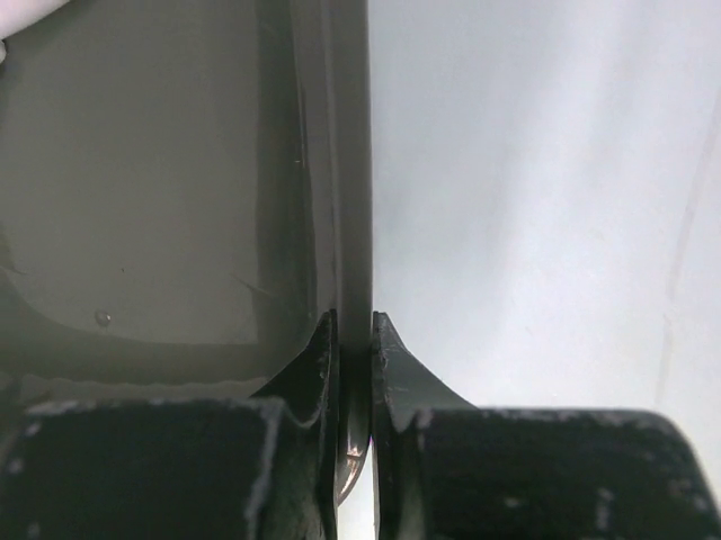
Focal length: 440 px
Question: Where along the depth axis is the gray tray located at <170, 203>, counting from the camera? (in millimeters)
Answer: Around 162 millimetres.

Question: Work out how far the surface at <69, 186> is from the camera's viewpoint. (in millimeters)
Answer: Around 161 millimetres.

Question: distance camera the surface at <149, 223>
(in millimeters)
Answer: Around 165 millimetres.

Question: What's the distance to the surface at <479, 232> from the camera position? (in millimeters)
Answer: Around 161 millimetres.

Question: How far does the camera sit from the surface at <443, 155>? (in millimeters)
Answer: Around 152 millimetres.

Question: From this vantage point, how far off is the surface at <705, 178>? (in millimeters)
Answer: Around 143 millimetres.

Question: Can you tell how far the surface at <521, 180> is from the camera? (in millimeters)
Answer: Around 152 millimetres.

